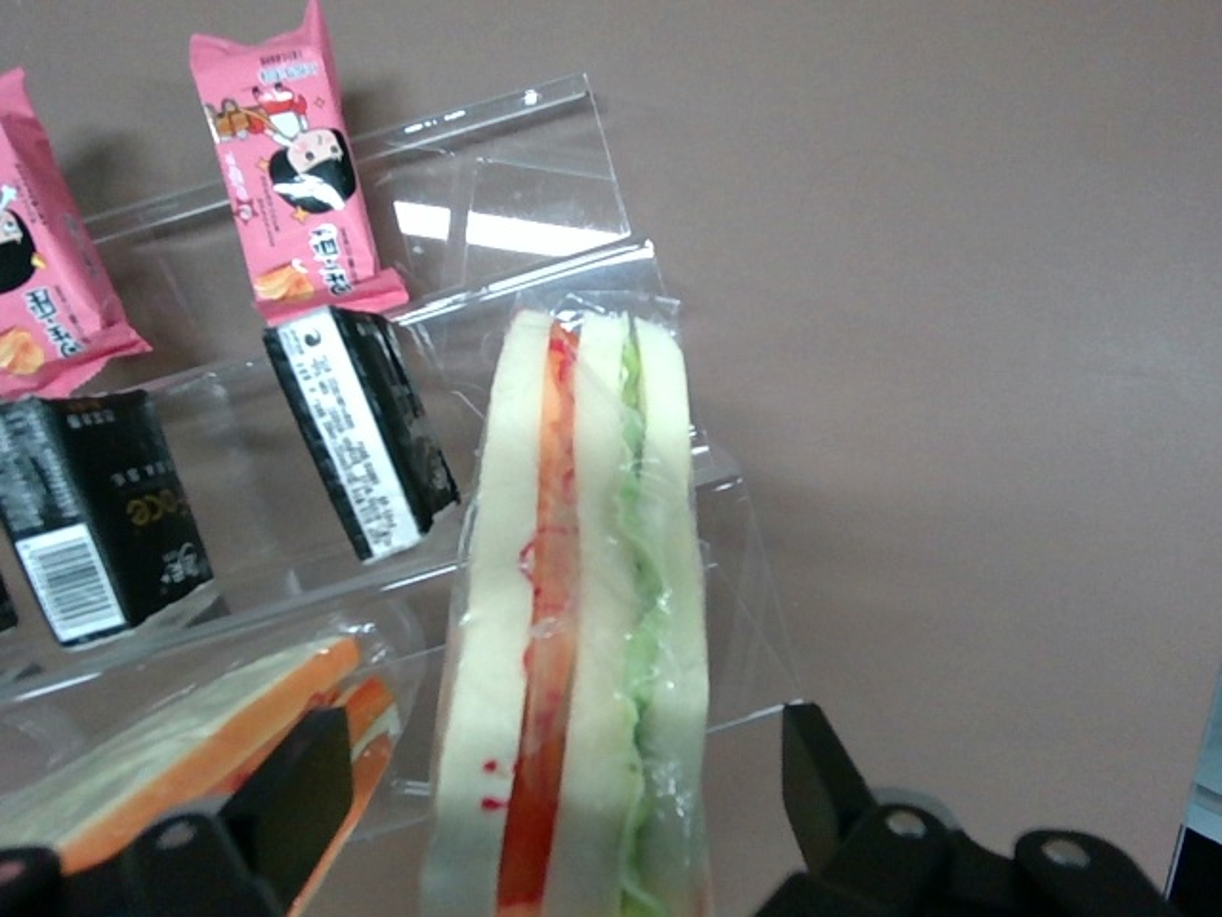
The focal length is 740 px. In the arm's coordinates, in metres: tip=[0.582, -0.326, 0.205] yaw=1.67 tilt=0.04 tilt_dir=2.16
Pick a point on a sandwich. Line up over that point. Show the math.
Sandwich: pixel (575, 648)
Going straight down, the gripper lands at: (573, 712)
Error right in the image ≈ 0.001 m
Error up in the image ≈ 0.019 m
Image right, in the arm's axes = (cos(yaw), sin(yaw)) = (cos(1.67), sin(1.67)) = (-0.099, 0.995)
Image up, in the arm's axes = (-sin(yaw), cos(yaw)) = (-0.995, -0.099)
Move = error right × image right + error up × image up = 0.001 × (-0.099, 0.995) + 0.019 × (-0.995, -0.099) = (-0.019, -0.001) m
Target = tip + move = (0.582, -0.326) + (-0.019, -0.001) = (0.563, -0.327) m
Distance to move = √((-0.019)² + (-0.001)²) = 0.019 m
Lined up before the move (within 0.02 m)? 0.019 < 0.02, so yes
